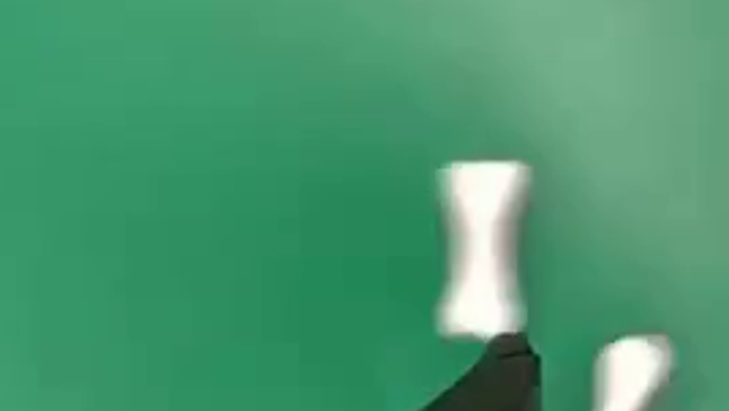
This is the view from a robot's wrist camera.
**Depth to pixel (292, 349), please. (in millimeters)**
Approx. 150 millimetres.

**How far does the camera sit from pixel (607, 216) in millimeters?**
Approx. 144 millimetres.

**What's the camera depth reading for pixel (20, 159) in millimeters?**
Approx. 155 millimetres.

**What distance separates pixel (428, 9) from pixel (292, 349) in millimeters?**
Approx. 60 millimetres.

